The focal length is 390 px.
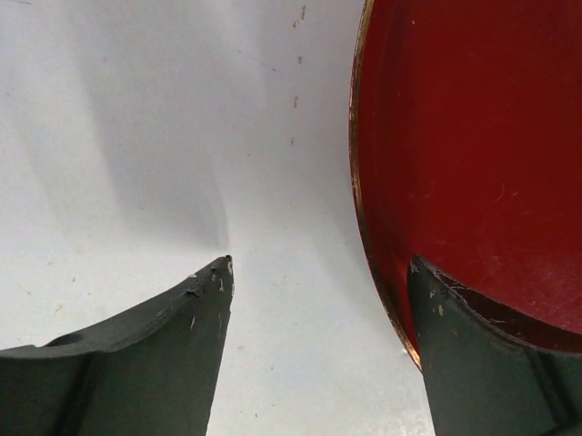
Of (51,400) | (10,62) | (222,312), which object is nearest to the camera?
(51,400)

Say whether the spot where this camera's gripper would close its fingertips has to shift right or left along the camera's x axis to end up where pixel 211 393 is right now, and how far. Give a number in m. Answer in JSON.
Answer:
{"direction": "left", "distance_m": 0.035}

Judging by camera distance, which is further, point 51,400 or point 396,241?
point 396,241

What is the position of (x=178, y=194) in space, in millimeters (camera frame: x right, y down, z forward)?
(-44, -9, 159)

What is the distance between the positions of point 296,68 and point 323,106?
0.68 inches

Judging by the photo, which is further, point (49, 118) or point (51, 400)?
point (49, 118)

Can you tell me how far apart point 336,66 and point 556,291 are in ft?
0.414

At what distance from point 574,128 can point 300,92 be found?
0.344 feet

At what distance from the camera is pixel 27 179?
0.163 meters

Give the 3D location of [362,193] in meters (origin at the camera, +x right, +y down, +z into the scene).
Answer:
(0.027, -0.009, 0.145)

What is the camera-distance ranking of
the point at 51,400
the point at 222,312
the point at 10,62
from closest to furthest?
the point at 51,400 → the point at 222,312 → the point at 10,62

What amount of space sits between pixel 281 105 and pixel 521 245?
110 millimetres

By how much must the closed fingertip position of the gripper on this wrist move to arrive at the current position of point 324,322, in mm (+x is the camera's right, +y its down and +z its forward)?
(3, 25, 15)

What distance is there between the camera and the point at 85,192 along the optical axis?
162 mm

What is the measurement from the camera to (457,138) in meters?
0.143

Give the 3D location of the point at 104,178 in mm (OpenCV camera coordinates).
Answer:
(-73, -16, 160)

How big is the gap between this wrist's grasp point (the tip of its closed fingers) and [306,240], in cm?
1.4

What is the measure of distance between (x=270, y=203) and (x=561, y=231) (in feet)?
0.382

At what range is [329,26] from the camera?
0.142 meters

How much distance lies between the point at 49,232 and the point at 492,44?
187 millimetres

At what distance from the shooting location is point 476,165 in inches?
5.70

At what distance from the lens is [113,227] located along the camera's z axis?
164mm

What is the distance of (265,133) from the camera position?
0.497 ft

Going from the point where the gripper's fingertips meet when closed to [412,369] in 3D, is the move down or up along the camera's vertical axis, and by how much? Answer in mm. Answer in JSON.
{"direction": "down", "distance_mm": 46}

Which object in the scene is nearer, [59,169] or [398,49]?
[398,49]

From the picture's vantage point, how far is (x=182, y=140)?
15.5 centimetres

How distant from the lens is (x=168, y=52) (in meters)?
0.149
